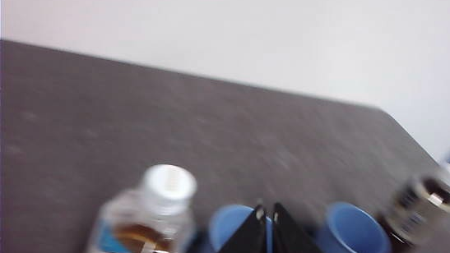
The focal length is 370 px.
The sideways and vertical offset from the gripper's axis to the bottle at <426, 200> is 204 millimetres right and 191 millimetres down.
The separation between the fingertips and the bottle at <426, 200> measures 424 millimetres.
